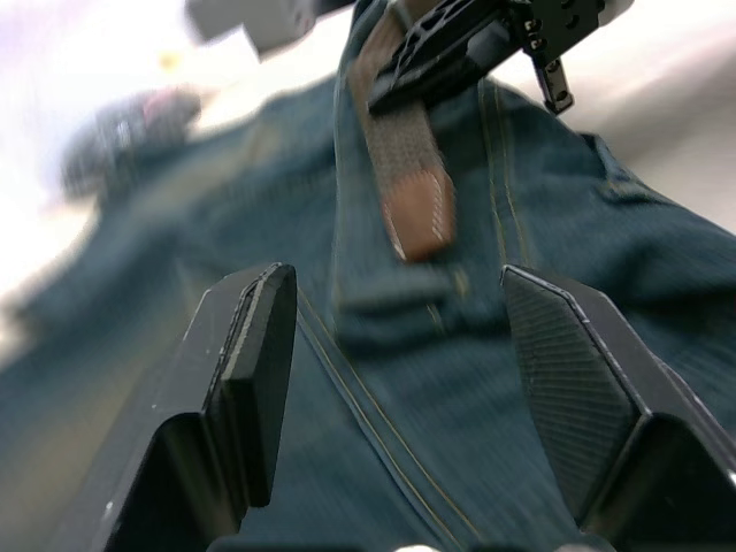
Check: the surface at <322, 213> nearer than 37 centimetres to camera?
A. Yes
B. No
A
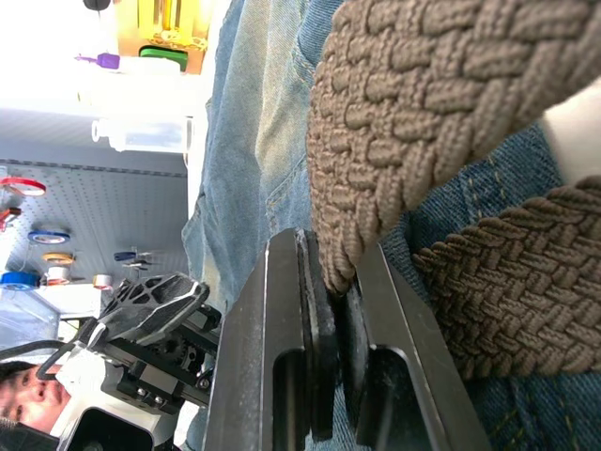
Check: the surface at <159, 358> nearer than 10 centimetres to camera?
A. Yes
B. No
B
